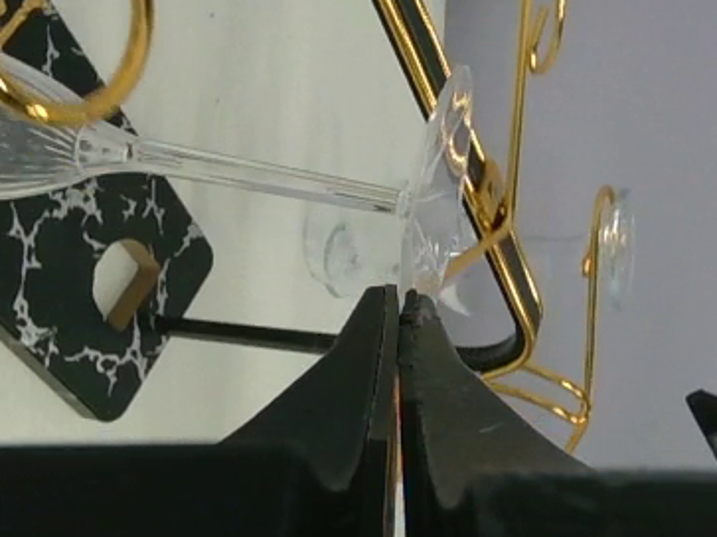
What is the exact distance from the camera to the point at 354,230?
2.517 feet

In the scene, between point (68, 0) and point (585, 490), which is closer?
point (585, 490)

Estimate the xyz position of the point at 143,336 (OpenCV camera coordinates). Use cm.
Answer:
(-13.5, 4.2, 49.4)

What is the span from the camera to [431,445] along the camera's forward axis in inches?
3.08

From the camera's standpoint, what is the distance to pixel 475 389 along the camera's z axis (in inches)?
3.79

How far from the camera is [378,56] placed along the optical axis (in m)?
0.784

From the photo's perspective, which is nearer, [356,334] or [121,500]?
[121,500]

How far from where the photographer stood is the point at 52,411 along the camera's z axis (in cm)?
45.9

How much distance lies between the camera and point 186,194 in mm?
544

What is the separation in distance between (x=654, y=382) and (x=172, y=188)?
63.9 centimetres

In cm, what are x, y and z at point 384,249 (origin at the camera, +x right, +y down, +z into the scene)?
(2.8, -2.1, 82.5)

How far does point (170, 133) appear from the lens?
52.4 cm

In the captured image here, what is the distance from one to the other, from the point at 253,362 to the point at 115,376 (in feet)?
0.559

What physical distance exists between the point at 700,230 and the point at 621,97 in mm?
182

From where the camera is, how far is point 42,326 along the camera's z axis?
0.425 m

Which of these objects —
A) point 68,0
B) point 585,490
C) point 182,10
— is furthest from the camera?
point 182,10

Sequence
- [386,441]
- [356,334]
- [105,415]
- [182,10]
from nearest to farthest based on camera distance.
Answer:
1. [386,441]
2. [356,334]
3. [105,415]
4. [182,10]

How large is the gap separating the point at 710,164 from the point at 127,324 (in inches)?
26.92

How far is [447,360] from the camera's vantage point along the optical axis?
0.107 m

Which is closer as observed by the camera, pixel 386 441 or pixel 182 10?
pixel 386 441

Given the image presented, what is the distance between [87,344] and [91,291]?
31 mm

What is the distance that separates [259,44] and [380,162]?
23.6 cm

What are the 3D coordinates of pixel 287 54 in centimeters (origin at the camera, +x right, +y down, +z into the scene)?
(-5.9, -18.0, 64.0)
